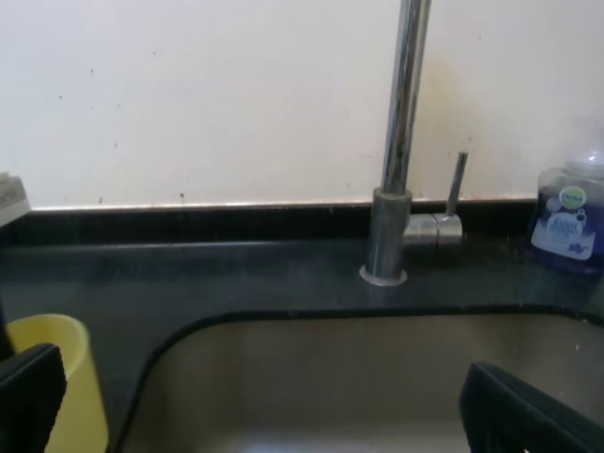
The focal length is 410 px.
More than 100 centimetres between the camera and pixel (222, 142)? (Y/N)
N
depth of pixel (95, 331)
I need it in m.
0.34 metres
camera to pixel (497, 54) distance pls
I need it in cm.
46 centimetres
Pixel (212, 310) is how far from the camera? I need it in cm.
37 centimetres
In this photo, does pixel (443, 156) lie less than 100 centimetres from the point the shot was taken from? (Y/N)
Y
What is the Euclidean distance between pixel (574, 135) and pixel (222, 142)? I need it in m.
0.41 metres
